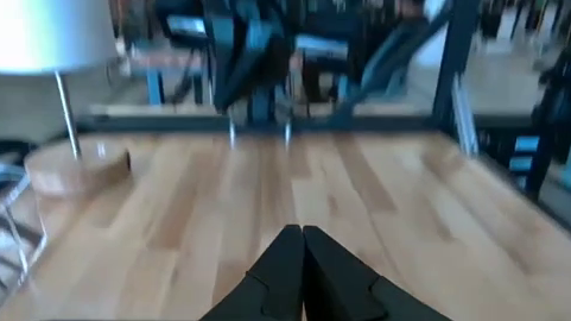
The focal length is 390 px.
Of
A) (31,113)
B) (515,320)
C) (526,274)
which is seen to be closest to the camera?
(515,320)

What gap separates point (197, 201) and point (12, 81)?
219.08 inches

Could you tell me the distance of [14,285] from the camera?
35.2 cm

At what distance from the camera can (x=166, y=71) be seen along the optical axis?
1755 mm

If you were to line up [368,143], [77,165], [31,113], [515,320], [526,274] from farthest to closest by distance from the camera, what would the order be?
1. [31,113]
2. [368,143]
3. [77,165]
4. [526,274]
5. [515,320]

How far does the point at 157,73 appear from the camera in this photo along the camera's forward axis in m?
1.752

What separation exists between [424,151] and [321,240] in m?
0.643

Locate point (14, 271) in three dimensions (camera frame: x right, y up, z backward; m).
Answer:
(-0.272, -0.112, -0.369)

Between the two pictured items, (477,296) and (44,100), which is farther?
(44,100)

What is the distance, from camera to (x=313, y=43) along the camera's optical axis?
1.102 feet

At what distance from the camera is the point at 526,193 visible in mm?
550

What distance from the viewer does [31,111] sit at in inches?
146.86

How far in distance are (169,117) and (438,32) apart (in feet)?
1.798

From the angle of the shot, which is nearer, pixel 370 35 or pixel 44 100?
pixel 370 35

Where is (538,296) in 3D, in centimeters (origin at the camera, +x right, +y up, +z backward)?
(23.5, -12.7, -35.7)

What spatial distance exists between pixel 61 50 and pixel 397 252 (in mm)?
453

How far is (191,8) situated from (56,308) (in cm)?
29.5

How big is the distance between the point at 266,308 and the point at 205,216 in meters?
0.430

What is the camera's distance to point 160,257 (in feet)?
1.307

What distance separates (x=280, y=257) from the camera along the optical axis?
8.2 centimetres

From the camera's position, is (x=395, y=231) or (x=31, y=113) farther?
(x=31, y=113)

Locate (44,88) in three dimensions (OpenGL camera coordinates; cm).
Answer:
(-288.1, 85.7, -451.0)

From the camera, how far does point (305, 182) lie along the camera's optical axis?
571 millimetres
